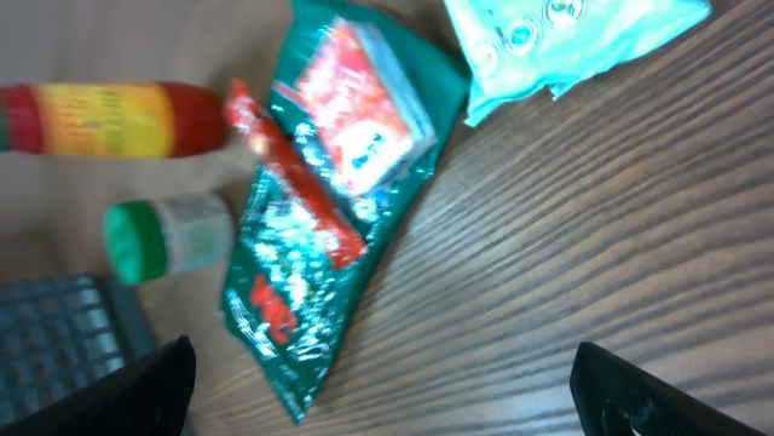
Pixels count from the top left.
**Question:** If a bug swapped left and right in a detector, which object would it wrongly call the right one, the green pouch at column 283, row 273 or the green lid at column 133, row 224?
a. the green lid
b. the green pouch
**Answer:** a

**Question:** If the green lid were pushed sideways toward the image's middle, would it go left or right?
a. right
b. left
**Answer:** a

